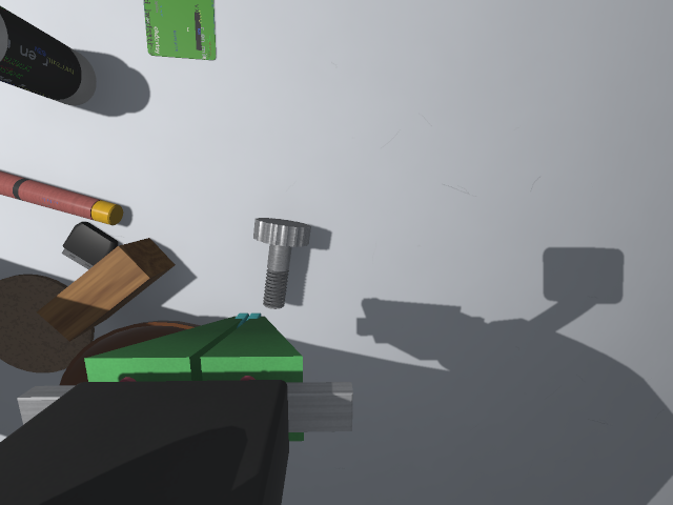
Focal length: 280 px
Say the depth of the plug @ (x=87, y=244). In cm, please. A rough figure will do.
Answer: 25 cm.
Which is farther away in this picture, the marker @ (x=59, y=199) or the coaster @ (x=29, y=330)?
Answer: The coaster.
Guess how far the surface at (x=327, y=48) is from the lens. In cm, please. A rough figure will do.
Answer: 24 cm.
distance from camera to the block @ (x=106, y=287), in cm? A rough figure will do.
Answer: 22 cm.
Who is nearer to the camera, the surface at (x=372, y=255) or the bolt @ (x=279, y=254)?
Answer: The bolt @ (x=279, y=254).
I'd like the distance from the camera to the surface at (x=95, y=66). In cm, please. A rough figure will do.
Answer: 23 cm.
